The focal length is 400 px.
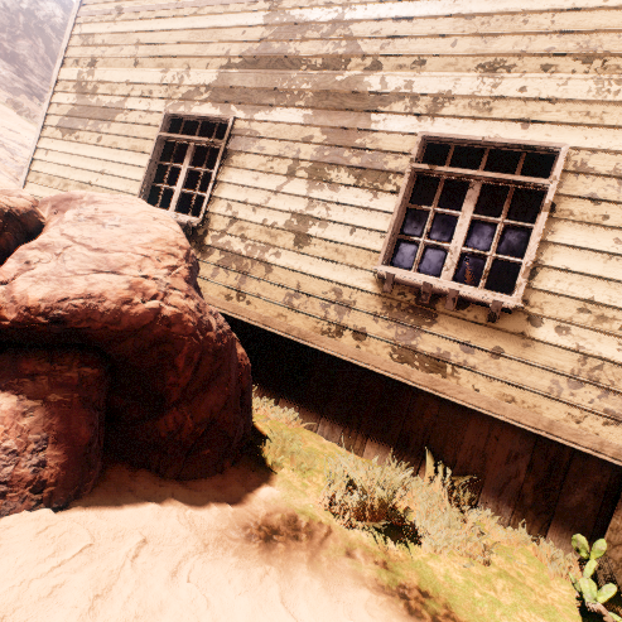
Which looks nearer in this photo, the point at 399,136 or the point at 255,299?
the point at 399,136

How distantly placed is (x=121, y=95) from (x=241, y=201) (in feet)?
11.0

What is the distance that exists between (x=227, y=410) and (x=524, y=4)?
15.1 ft

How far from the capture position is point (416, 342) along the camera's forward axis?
3855 millimetres

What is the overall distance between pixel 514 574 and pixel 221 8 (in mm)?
7369

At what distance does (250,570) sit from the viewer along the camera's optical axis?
6.97 ft

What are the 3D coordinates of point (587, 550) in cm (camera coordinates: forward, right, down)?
(273, 196, 170)

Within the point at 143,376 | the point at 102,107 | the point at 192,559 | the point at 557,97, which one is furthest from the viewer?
the point at 102,107

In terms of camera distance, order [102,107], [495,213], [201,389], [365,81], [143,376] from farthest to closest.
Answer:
[495,213]
[102,107]
[365,81]
[201,389]
[143,376]

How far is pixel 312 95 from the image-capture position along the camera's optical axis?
15.9 feet

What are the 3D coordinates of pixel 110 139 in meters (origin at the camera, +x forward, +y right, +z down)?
(6.72, -3.18, -2.76)

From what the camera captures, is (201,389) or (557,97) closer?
(201,389)

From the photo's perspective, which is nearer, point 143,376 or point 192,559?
point 192,559

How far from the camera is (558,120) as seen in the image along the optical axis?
3427mm

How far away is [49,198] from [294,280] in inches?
92.1

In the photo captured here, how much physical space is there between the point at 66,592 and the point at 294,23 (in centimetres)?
590

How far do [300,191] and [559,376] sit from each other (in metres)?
3.30

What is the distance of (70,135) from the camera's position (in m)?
7.30

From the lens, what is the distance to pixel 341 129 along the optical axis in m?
4.58

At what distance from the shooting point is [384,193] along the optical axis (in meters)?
4.22

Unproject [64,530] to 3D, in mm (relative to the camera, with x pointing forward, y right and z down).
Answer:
(2062, -1170, 1053)

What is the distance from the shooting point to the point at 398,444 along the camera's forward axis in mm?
3951

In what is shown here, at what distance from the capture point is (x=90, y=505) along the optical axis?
2.34 metres
